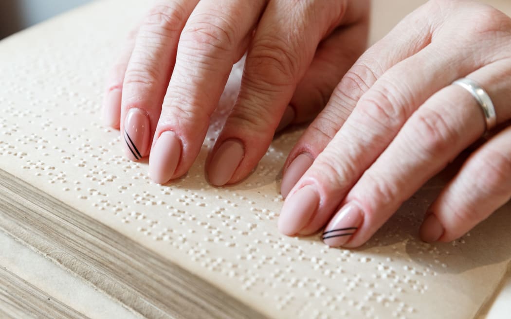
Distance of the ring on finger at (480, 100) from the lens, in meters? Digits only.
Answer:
0.251
